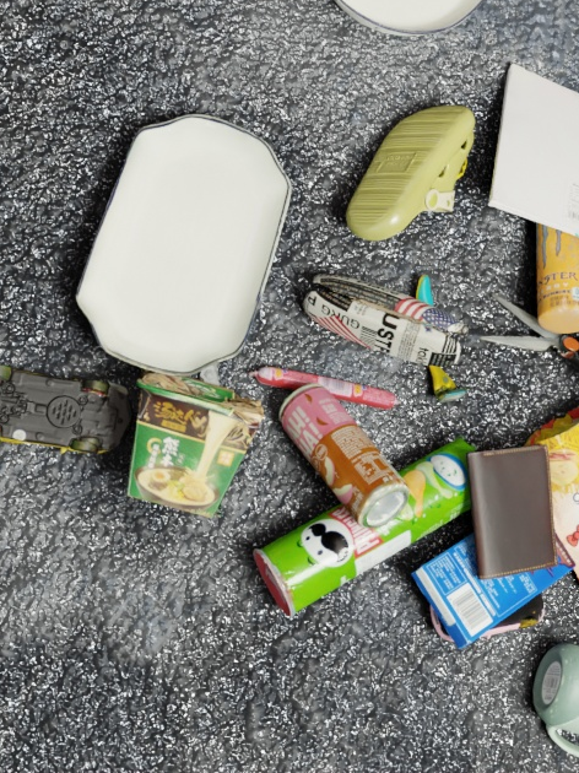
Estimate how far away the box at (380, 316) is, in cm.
111.0
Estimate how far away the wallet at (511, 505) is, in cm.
109.0
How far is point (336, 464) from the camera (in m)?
1.02
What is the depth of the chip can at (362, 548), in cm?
108.2
